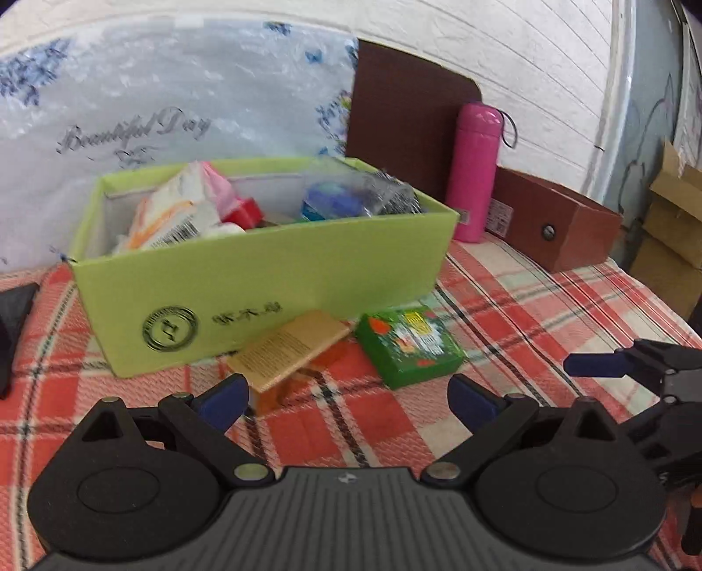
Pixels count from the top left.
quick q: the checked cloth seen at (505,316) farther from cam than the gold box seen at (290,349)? Yes
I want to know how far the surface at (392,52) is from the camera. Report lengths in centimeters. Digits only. 30
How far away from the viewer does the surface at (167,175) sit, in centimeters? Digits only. 25
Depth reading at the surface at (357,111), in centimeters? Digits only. 33
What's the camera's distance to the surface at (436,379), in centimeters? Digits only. 22
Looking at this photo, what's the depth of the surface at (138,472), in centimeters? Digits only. 5
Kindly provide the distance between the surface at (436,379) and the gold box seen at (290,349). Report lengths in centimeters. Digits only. 11
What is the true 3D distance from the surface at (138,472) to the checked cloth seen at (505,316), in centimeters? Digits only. 32
